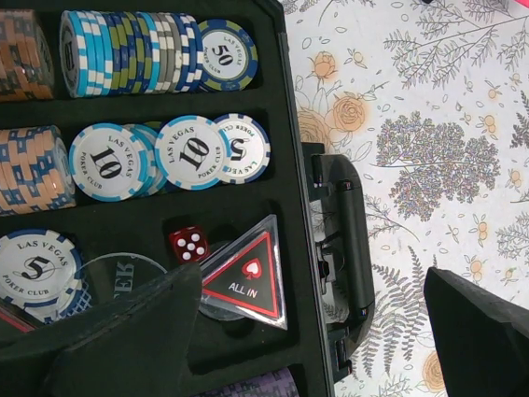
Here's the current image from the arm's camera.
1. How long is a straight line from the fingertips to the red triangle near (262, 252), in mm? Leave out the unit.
95
